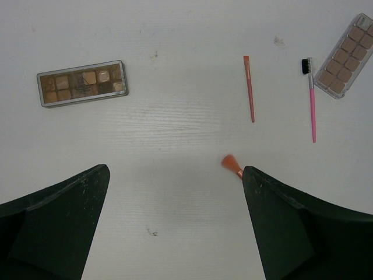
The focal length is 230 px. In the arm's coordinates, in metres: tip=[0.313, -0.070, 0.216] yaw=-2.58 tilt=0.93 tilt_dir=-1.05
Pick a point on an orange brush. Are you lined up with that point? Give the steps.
Orange brush: at (231, 166)
Where the gripper would land if lowered straight down: (174, 160)
Offset right in the picture: about 0.087 m
Offset up in the picture: about -0.008 m
Picture right, in the arm's axes = (cos(yaw), sin(yaw)) = (cos(-2.58), sin(-2.58)) = (-0.846, -0.533)
Picture up, in the arm's axes = (-sin(yaw), cos(yaw)) = (0.533, -0.846)
Move = offset right * picture right + offset up * picture up = 0.087 * (-0.846, -0.533) + (-0.008) * (0.533, -0.846) = (-0.078, -0.040) m
Goal = tip + move = (0.313, -0.070) + (-0.078, -0.040) = (0.235, -0.110) m
Distance to move = sqrt((-0.078)^2 + (-0.040)^2) = 0.088 m
Lined up (within 0.02 m)? 0.088 >= 0.02, so no
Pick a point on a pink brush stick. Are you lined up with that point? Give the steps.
Pink brush stick: at (311, 102)
Where the gripper would land if lowered straight down: (174, 160)
Offset right in the picture: about 0.213 m
Offset up in the picture: about 0.091 m
Picture right, in the arm's axes = (cos(yaw), sin(yaw)) = (cos(-2.58), sin(-2.58)) = (-0.846, -0.533)
Picture up, in the arm's axes = (-sin(yaw), cos(yaw)) = (0.533, -0.846)
Move = offset right * picture right + offset up * picture up = 0.213 * (-0.846, -0.533) + 0.091 * (0.533, -0.846) = (-0.132, -0.191) m
Goal = tip + move = (0.313, -0.070) + (-0.132, -0.191) = (0.181, -0.261) m
Distance to move = sqrt((-0.132)^2 + (-0.191)^2) = 0.232 m
Lined up (within 0.02 m)? 0.232 >= 0.02, so no
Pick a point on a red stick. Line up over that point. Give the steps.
Red stick: at (249, 89)
Where the gripper would land if lowered straight down: (174, 160)
Offset right in the picture: about 0.115 m
Offset up in the picture: about 0.110 m
Picture right, in the arm's axes = (cos(yaw), sin(yaw)) = (cos(-2.58), sin(-2.58)) = (-0.846, -0.533)
Picture up, in the arm's axes = (-sin(yaw), cos(yaw)) = (0.533, -0.846)
Move = offset right * picture right + offset up * picture up = 0.115 * (-0.846, -0.533) + 0.110 * (0.533, -0.846) = (-0.039, -0.154) m
Goal = tip + move = (0.313, -0.070) + (-0.039, -0.154) = (0.274, -0.224) m
Distance to move = sqrt((-0.039)^2 + (-0.154)^2) = 0.159 m
Lined up to begin with (within 0.02 m)? 0.159 >= 0.02, so no
